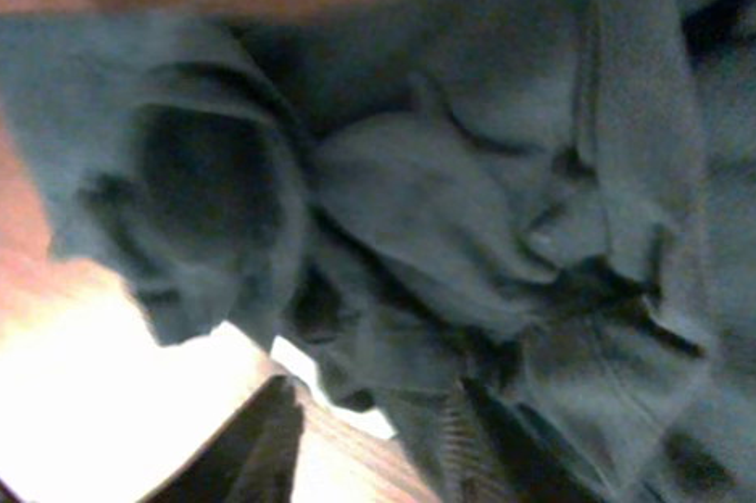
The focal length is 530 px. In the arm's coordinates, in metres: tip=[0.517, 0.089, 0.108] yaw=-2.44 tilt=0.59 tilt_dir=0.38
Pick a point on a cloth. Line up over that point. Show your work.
Cloth: at (548, 199)
Where the gripper would land: (516, 265)
Error right in the image: about 0.007 m
Error up in the image: about 0.023 m
Image right, in the arm's axes = (cos(yaw), sin(yaw)) = (cos(-2.44), sin(-2.44)) = (-0.764, -0.645)
Image up, in the arm's axes = (-sin(yaw), cos(yaw)) = (0.645, -0.764)
Move = error right * image right + error up * image up = 0.007 * (-0.764, -0.645) + 0.023 * (0.645, -0.764) = (0.009, -0.022) m
New position = tip + move = (0.517, 0.089) + (0.009, -0.022) = (0.526, 0.067) m
Length of the move = sqrt(0.009^2 + (-0.022)^2) = 0.024 m
Already lined up (within 0.02 m)? 0.024 >= 0.02, so no
